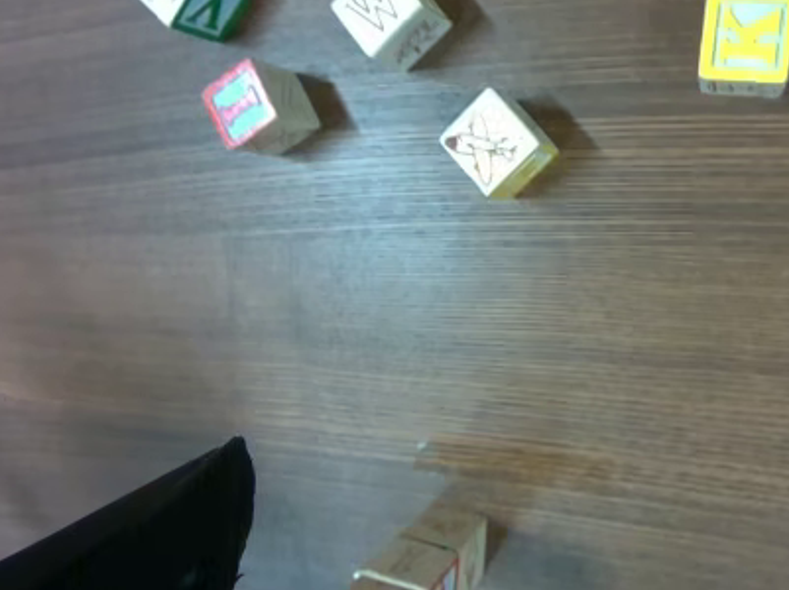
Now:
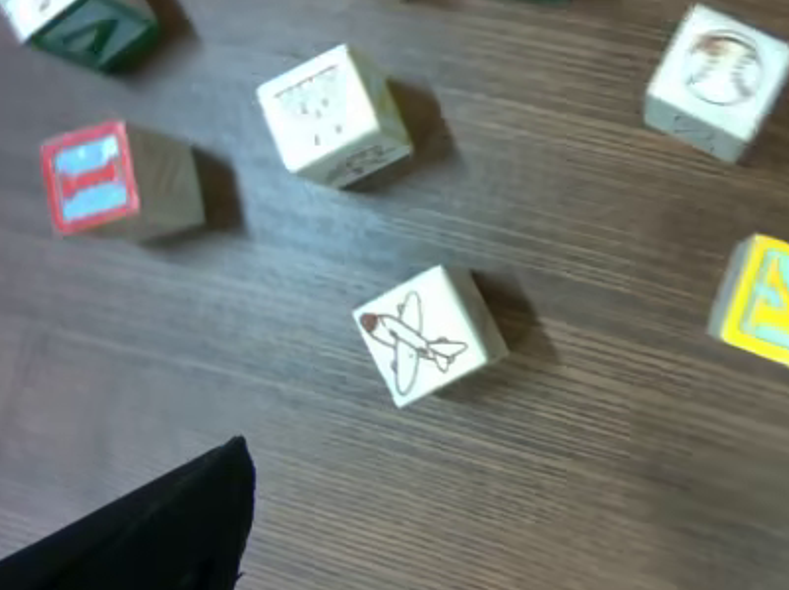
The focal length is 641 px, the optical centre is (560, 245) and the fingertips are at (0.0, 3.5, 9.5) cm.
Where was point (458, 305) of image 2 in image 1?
[509, 111]
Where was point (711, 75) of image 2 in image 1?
out of view
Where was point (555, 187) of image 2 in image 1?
[564, 18]
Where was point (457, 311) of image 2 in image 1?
[509, 115]
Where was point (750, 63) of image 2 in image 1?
out of view
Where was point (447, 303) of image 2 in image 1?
[501, 111]
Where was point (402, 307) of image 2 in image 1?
[471, 125]
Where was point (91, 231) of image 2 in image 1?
[250, 143]
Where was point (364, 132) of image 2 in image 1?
[413, 12]
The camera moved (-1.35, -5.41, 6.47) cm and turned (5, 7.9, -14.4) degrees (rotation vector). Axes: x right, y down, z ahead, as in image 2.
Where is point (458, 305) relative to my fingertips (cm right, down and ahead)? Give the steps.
Match in image 1: (509, 111)
Lens distortion: small
With the camera's turn undone = (509, 111) rotated by (-5, -7.9, 14.4) degrees = (449, 147)
Shift in y = 147 - 305 = -158 px
Pixels from centre = 147 - 245 = -98 px
Depth = (focal length * move down - pixels from centre * move ahead) / shift = (641 * (-5.41) - (-98) * 6.47) / (-158) = (-3467.81 - (-634.06)) / (-158) = -2833.75 / (-158) = 17.9 cm
Right of the camera = (x - centre x) * depth / focal length = (458 - 560) * 17.9 / 641 = -2.8 cm
Down from the camera = (y - centre y) * depth / focal length = (305 - 245) * 17.9 / 641 = 1.7 cm
Offset = (right, down, depth) - fingertips = (-2.8, 1.7, 17.9) - (0.0, 3.5, 9.5) = (-2.8, -1.8, 8.4) cm
Between the fingers? no
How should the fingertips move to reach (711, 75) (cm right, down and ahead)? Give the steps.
Match in image 1: out of view, so can't triangulate
Depth by eye ≈ 17.6 cm
Right of the camera = (x - centre x) * depth / focal length = (711 - 560) * 17.6 / 641 = 4.1 cm
Down from the camera = (y - centre y) * depth / focal length = (75 - 245) * 17.6 / 641 = -4.7 cm
Offset = (right, down, depth) - fingertips = (4.1, -4.7, 17.6) - (0.0, 3.5, 9.5) = (4.1, -8.2, 8.1) cm
Between the fingers? no
